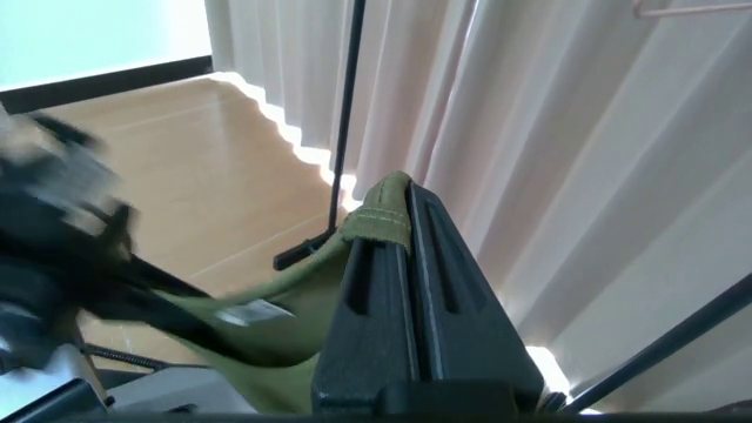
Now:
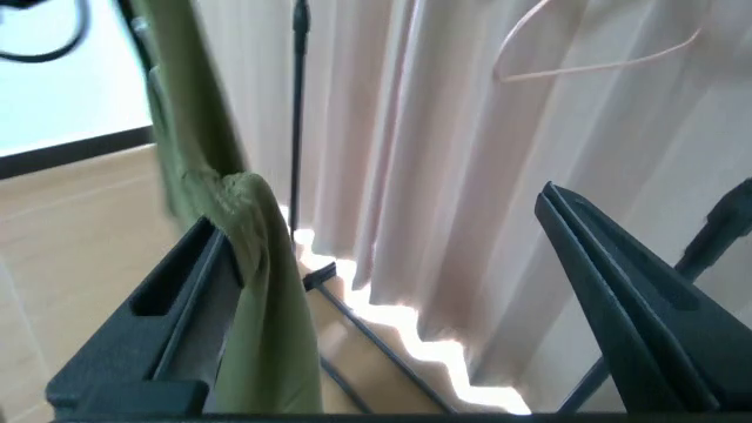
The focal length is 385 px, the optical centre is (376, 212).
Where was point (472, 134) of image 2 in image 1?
[547, 81]
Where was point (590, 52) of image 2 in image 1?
out of view
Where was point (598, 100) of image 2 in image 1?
[714, 44]
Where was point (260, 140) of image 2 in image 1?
[307, 78]
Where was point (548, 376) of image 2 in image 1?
[591, 340]
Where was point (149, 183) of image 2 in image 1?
[194, 118]
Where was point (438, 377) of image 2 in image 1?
hidden
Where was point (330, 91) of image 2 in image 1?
[388, 26]
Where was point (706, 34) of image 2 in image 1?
out of view
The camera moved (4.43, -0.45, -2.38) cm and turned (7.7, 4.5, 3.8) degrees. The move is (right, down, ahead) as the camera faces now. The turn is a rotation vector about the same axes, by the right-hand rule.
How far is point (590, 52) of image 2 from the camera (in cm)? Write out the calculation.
In image 1: out of view, so can't triangulate
Depth ≈ 53.7 cm
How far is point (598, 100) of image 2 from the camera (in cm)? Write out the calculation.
In image 1: (714, 44)
Lens distortion: small
Without the rotation = (714, 44) rotated by (-7.7, -4.5, -3.8) degrees = (641, 92)
Shift in x = 641 - 598 = 43 px
Pixels from centre = 641 - 376 = 265 px
Depth = (focal length × move right - pixels from centre × move ahead) / shift = (385 × 4.43 - 265 × (-2.38)) / 43 = (1705.55 - (-630.7)) / 43 = 2336.25 / 43 = 54.3 cm
